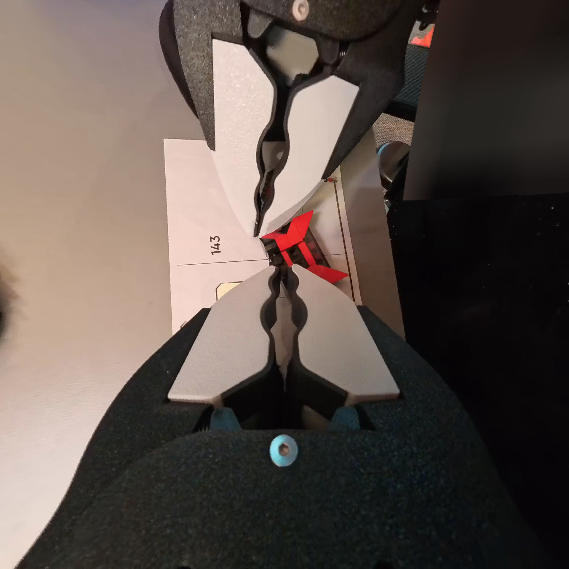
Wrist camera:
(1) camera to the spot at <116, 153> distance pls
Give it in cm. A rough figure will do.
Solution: 16
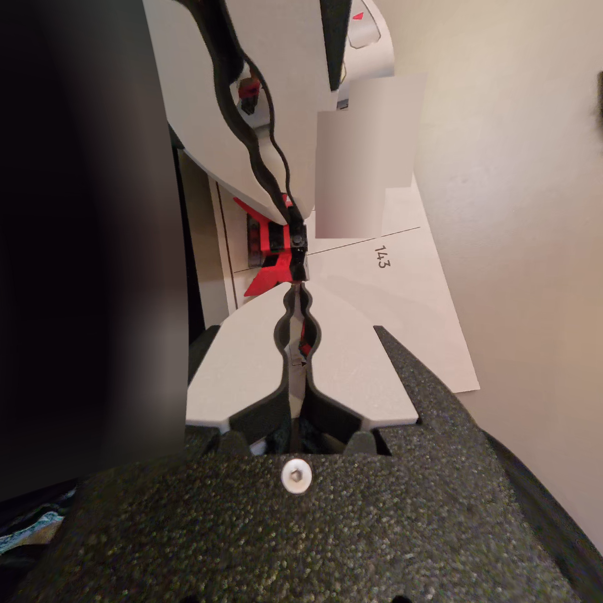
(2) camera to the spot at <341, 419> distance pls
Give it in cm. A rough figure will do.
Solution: 7
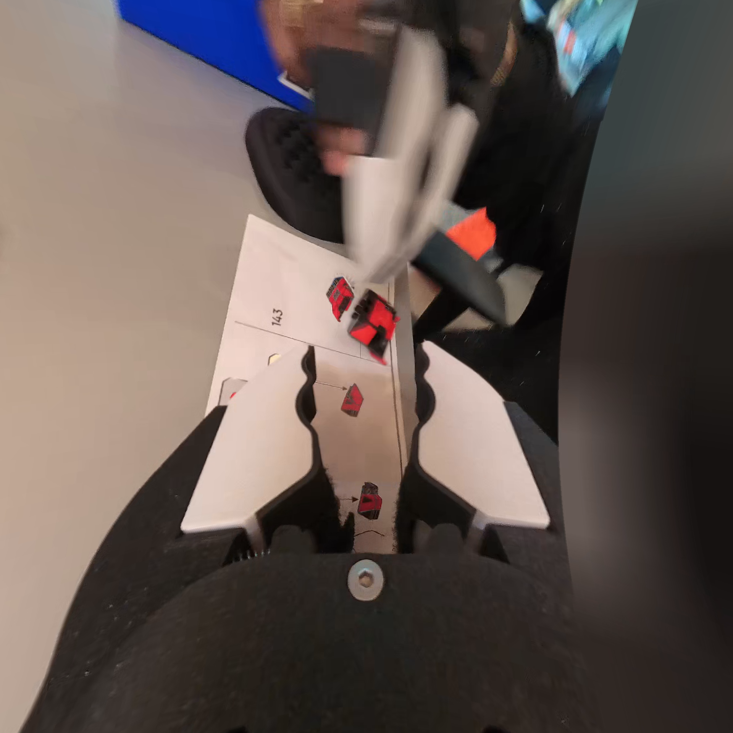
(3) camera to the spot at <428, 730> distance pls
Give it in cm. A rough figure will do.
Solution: 4
